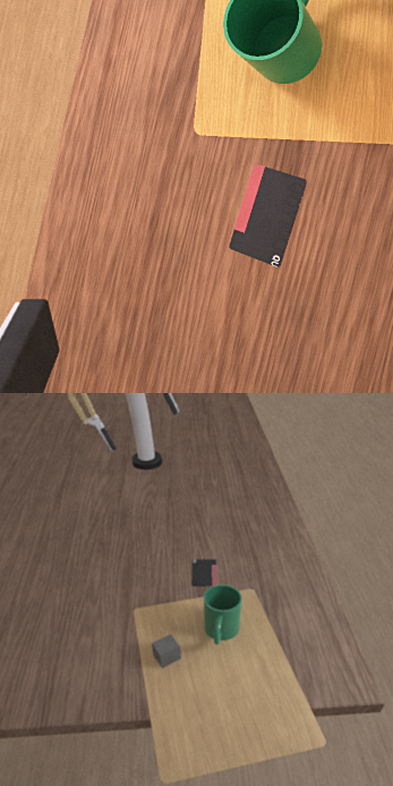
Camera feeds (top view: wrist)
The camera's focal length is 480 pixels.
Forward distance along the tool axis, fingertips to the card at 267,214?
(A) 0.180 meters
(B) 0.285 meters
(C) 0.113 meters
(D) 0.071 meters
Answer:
(B) 0.285 meters
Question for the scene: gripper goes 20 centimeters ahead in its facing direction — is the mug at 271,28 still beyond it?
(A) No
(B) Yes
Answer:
(B) Yes
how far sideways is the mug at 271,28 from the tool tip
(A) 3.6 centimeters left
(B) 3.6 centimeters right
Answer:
(B) 3.6 centimeters right
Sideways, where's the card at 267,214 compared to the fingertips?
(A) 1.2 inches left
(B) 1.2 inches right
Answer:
(B) 1.2 inches right
